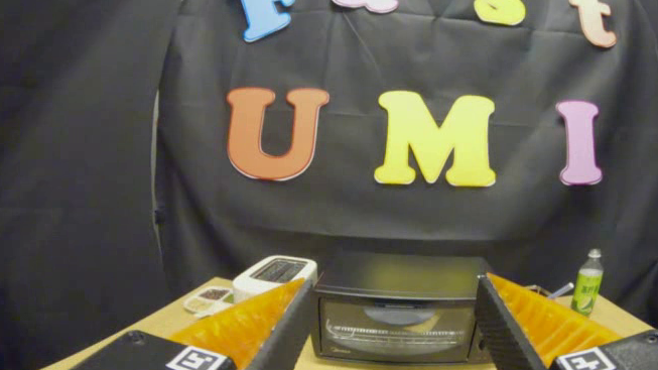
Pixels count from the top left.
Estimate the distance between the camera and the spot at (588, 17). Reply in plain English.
I'd estimate 764 mm.
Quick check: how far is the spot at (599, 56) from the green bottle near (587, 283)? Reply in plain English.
That's roughly 882 mm.
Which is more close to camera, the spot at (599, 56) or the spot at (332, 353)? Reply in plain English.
The spot at (332, 353) is closer.
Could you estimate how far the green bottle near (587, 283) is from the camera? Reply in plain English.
The camera is 520 mm from the green bottle near (587, 283).
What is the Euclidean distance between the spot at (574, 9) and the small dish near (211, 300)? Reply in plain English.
Somewhere around 1569 mm.
